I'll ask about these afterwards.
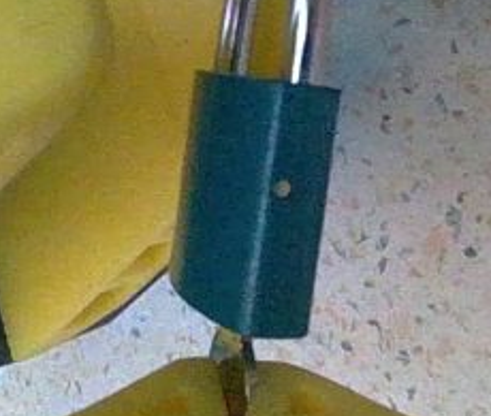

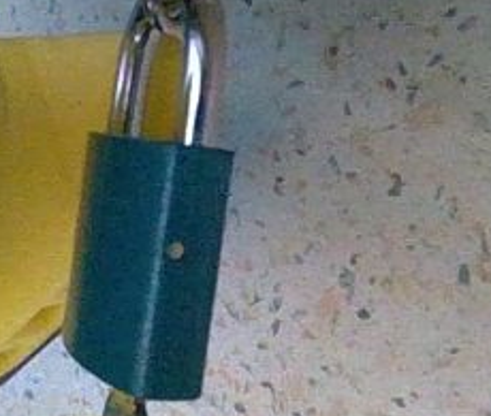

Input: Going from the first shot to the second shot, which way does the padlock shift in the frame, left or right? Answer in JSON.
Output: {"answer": "left"}
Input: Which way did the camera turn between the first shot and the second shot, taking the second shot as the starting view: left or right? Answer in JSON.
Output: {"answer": "left"}
